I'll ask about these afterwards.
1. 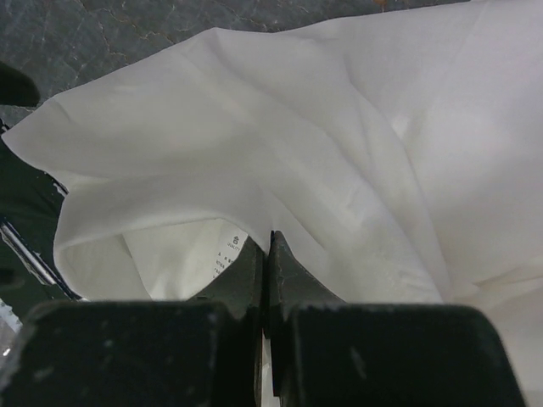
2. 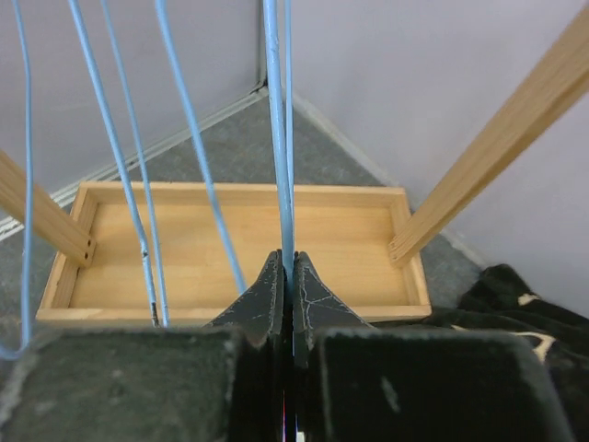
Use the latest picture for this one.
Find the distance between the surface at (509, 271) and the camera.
23.5 inches.

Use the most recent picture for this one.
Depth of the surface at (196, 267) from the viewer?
Close to 23.4 inches.

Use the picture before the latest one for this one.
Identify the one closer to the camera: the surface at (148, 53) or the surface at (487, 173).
It looks like the surface at (487, 173) is nearer.

